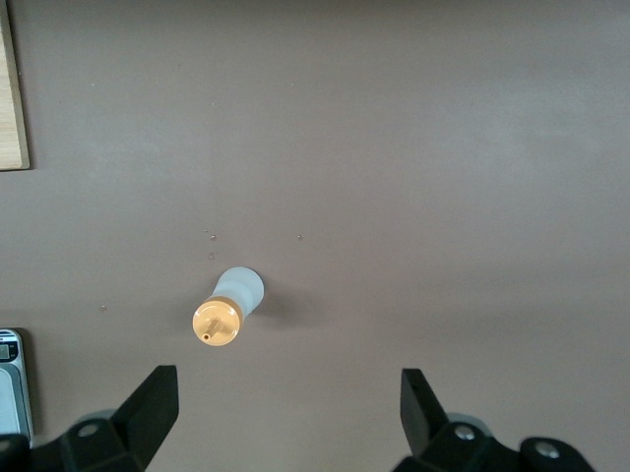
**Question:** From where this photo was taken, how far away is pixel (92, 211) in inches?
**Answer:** 22.5

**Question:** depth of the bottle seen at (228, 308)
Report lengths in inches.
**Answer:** 16.7

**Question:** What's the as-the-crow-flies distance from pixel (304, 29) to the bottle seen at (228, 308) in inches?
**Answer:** 15.8

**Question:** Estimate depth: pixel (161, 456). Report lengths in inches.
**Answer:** 24.2

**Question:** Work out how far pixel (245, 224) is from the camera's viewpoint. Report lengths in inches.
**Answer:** 22.5

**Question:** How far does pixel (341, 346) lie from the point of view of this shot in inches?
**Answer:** 23.4

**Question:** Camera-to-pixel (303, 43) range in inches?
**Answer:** 21.4

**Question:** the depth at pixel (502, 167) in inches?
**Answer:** 22.2

